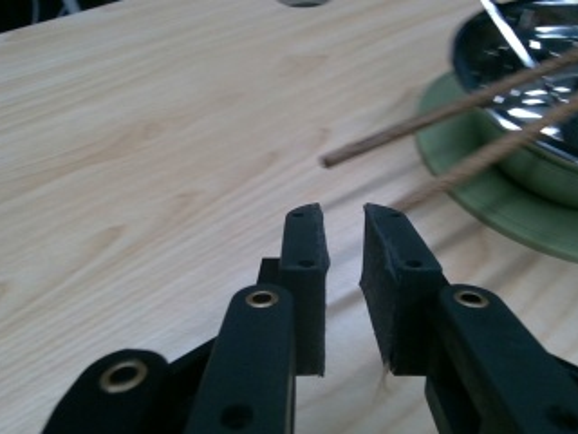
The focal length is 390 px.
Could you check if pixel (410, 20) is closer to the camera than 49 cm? yes
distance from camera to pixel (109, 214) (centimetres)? 18.9 cm
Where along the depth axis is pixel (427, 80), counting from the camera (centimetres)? 24.4 cm
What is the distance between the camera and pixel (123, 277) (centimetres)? 16.7 cm
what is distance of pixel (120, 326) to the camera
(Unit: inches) 6.0 in
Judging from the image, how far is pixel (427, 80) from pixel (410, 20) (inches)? 3.1 in
